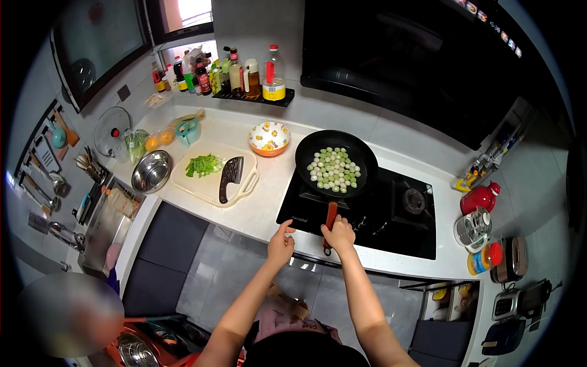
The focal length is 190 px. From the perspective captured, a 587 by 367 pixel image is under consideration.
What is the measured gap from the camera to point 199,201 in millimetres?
771

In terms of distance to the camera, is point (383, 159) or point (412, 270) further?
point (383, 159)

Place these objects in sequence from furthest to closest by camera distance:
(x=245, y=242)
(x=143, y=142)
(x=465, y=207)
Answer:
(x=245, y=242), (x=143, y=142), (x=465, y=207)

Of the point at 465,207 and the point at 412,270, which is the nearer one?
the point at 412,270

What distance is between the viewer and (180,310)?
109.0 cm

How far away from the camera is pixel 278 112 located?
37.25 inches

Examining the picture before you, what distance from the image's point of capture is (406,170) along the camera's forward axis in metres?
0.904

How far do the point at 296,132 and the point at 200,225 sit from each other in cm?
104.1

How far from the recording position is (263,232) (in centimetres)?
72.4

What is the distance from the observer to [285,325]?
48.1cm

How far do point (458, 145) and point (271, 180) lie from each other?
107.0 centimetres

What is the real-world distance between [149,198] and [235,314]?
2.625 feet

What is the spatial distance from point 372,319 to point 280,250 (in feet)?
0.948

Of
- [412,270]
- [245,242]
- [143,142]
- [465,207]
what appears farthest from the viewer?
[245,242]

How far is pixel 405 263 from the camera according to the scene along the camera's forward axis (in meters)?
0.647

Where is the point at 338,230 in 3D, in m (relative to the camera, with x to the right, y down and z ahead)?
(0.119, 0.119, 0.475)

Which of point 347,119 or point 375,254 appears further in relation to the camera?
point 347,119

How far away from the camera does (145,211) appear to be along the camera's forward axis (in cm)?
73.4

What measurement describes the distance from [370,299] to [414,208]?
0.573m

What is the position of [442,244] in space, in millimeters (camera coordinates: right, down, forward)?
(746, 300, 691)

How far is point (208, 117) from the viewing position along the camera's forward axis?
1056 millimetres

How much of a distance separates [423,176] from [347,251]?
80.5 centimetres

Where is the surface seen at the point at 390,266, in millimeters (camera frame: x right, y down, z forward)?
(399, 333, 645)
